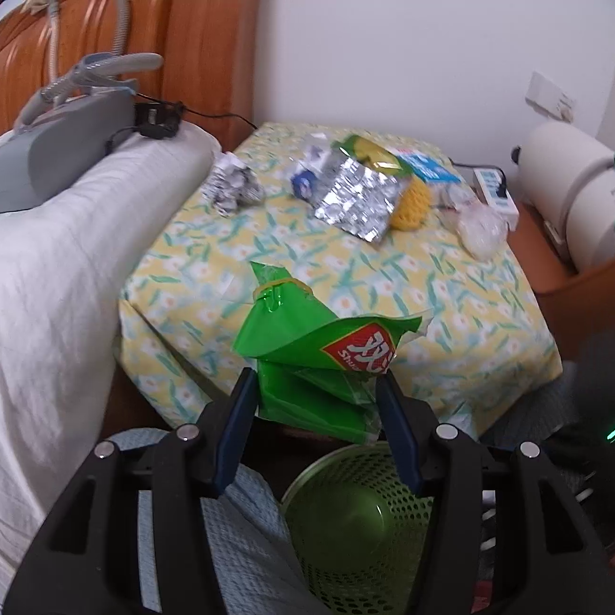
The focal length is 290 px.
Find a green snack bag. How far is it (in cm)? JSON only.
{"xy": [319, 362], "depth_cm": 10.7}
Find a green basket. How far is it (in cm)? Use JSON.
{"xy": [358, 526], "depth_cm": 45.5}
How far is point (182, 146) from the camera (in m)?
0.329
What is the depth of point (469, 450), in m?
0.066
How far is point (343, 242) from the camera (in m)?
0.262
